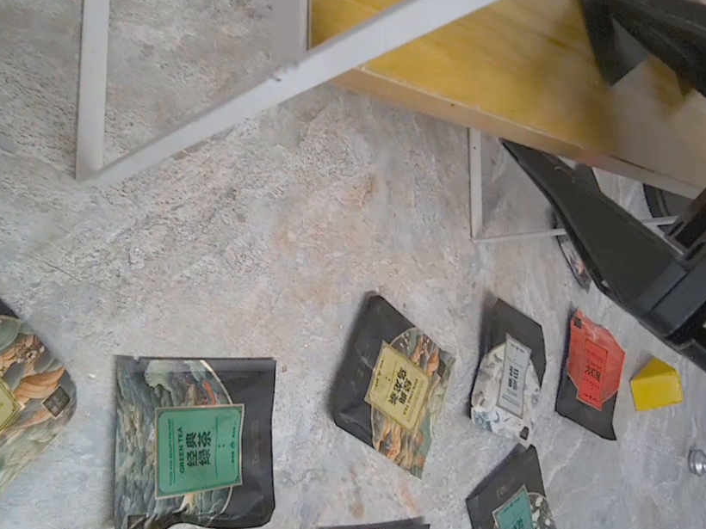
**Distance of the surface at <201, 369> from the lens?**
276 millimetres

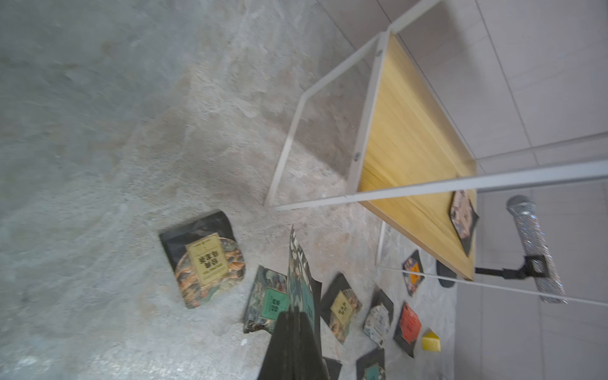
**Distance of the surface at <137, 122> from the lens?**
226 millimetres

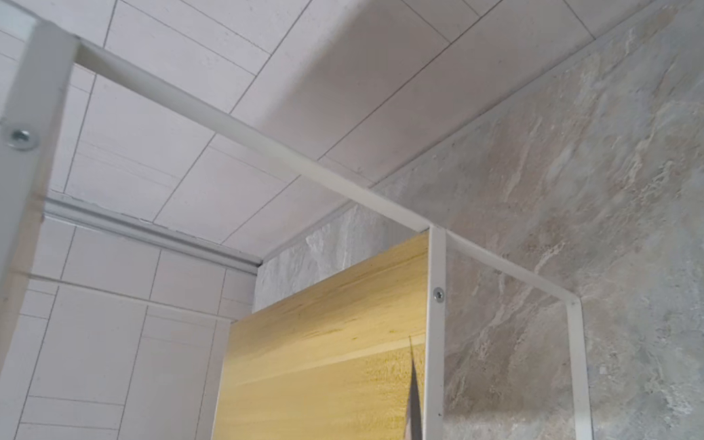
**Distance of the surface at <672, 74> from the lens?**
319 millimetres

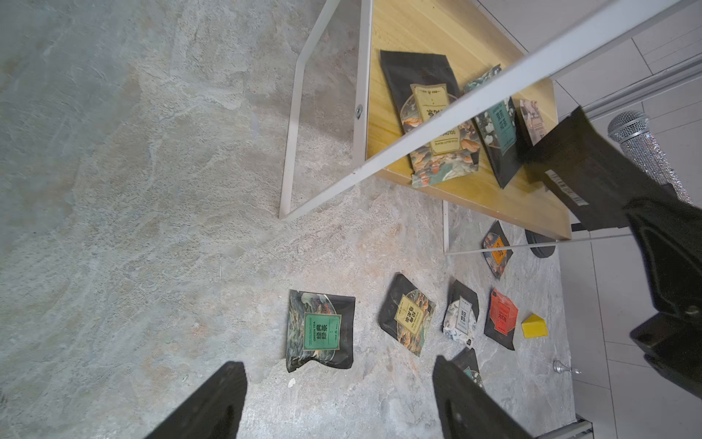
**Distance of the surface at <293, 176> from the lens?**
291 millimetres

